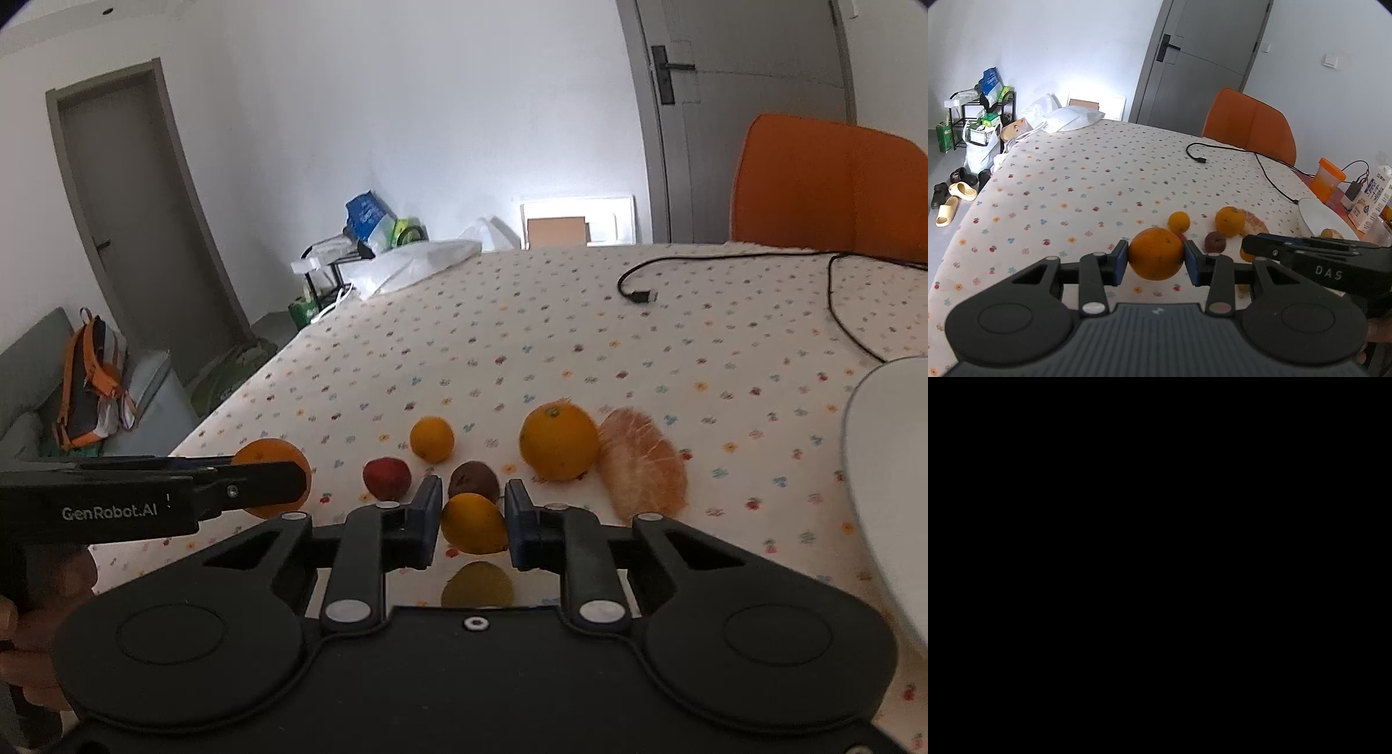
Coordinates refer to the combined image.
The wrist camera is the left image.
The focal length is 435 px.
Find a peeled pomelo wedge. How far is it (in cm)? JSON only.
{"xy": [643, 470], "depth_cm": 18.0}
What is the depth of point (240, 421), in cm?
32.3
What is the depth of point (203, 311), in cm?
225.5
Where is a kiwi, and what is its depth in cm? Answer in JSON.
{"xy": [475, 480], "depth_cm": 19.6}
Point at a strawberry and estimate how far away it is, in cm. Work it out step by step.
Pixel: (386, 479)
Edges: (362, 479), (411, 479)
Size in pixels = 411 - 362 = 49 px
Actual size: about 2.5 cm
Depth = focal length * actual size / size in pixels = 435 * 2.5 / 49 = 22.2 cm
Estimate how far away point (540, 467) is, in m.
0.203
